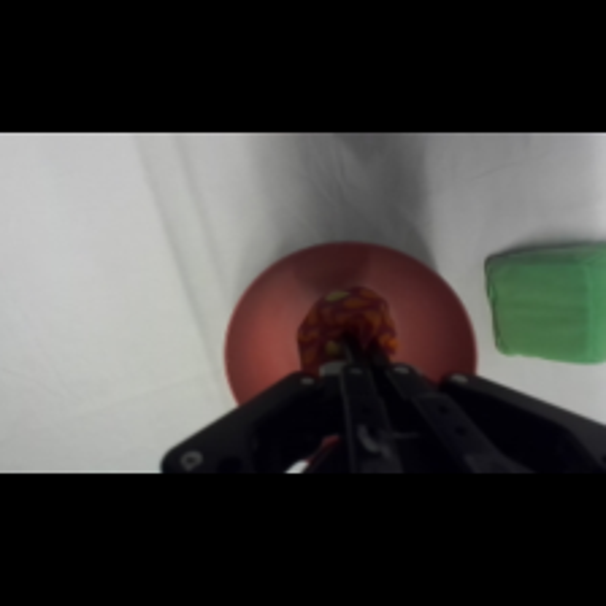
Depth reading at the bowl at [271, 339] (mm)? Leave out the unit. 283
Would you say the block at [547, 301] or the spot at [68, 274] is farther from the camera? spot at [68, 274]
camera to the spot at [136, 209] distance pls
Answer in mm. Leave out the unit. 277
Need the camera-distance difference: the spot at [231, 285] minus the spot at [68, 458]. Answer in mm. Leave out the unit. -81
